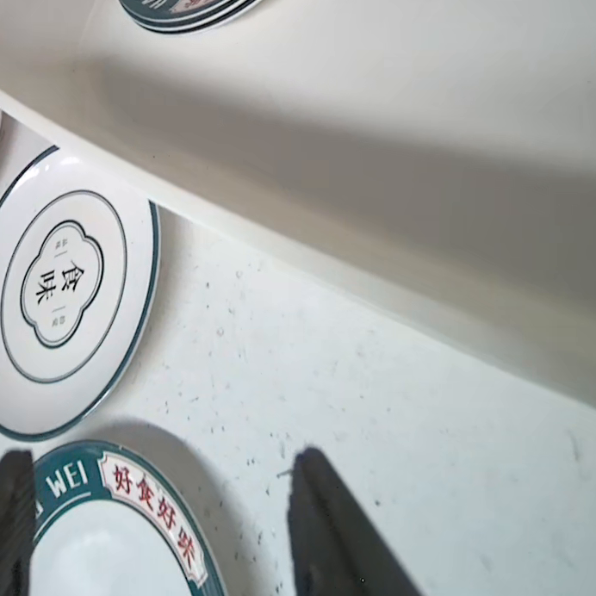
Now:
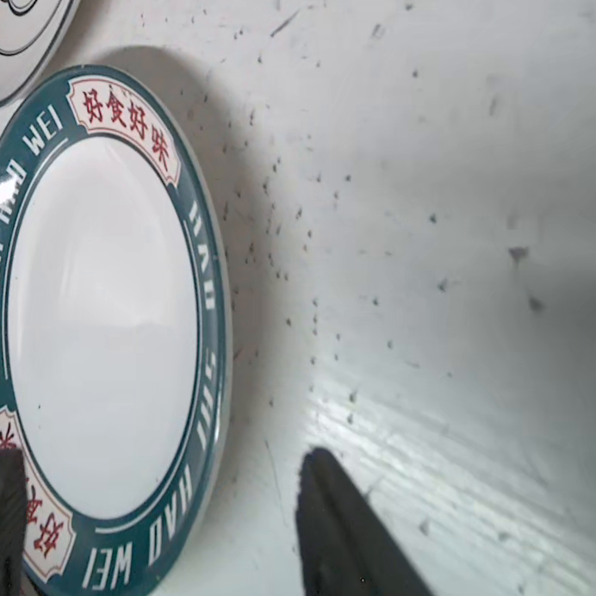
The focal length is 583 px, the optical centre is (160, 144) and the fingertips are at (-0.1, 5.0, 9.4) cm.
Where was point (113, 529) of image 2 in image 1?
out of view
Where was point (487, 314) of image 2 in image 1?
out of view
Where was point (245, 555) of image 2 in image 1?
out of view
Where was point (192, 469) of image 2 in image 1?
out of view
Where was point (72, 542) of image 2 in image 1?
out of view
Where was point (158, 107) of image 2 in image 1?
[186, 510]
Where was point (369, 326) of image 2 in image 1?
out of view
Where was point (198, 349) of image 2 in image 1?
out of view
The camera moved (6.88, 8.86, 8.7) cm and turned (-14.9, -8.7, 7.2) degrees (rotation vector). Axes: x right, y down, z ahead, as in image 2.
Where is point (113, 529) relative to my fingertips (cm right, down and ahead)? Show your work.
Match in image 1: out of view, so can't triangulate
Depth by eye: about 19.5 cm
Right of the camera: about -1.6 cm
Down from the camera: about 12.1 cm
Offset = (right, down, depth) - fingertips = (-1.6, 12.1, 19.5) - (-0.1, 5.0, 9.4) = (-1.5, 7.1, 10.1) cm
Between the fingers? no
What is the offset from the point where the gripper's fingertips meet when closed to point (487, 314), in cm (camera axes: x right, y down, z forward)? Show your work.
Match in image 1: out of view, so can't triangulate
Depth by eye: about 12.4 cm
Right of the camera: about 7.0 cm
Down from the camera: about 3.4 cm
Offset = (right, down, depth) - fingertips = (7.0, 3.4, 12.4) - (-0.1, 5.0, 9.4) = (7.1, -1.6, 3.0) cm
Between the fingers? no
